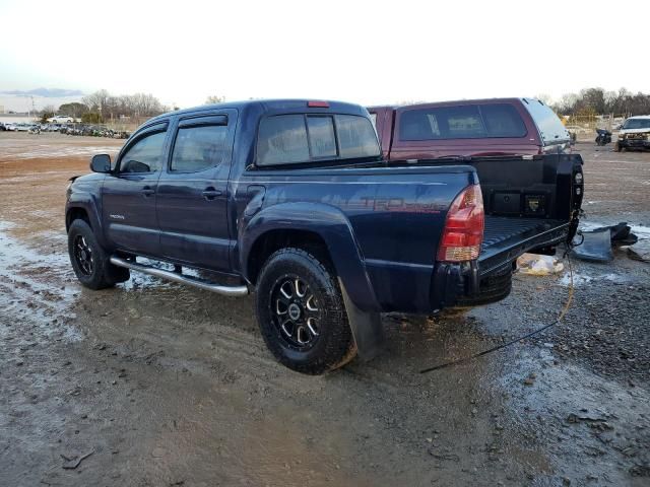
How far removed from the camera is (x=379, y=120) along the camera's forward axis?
961 cm

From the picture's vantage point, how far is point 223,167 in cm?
429

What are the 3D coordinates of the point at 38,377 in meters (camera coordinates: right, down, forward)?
(-2.11, 0.99, 3.97)

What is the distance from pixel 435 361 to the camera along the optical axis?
410cm

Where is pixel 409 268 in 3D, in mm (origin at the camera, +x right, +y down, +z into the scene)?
(504, 148, 3207)

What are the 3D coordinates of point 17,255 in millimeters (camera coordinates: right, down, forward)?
(-4426, 168, 7773)

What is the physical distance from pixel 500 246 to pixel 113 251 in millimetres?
4106

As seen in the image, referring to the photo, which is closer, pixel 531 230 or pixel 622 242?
pixel 531 230

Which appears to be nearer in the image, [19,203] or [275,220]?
[275,220]

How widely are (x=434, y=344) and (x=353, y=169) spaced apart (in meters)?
1.75

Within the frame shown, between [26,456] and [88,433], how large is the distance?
0.33m

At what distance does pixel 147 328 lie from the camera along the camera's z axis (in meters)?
4.88

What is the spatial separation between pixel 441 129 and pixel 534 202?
14.0 feet

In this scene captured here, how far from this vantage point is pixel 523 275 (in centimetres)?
629

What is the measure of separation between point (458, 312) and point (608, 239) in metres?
3.62

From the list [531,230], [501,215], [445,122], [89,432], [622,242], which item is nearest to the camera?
[89,432]

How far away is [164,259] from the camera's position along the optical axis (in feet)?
16.9

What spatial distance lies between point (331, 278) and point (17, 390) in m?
2.34

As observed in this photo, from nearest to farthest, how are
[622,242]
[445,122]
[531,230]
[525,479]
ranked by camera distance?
[525,479] < [531,230] < [622,242] < [445,122]

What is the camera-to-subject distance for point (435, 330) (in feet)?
15.3

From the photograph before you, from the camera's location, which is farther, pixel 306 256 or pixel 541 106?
pixel 541 106

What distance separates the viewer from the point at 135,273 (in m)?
6.80

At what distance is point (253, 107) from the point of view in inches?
168
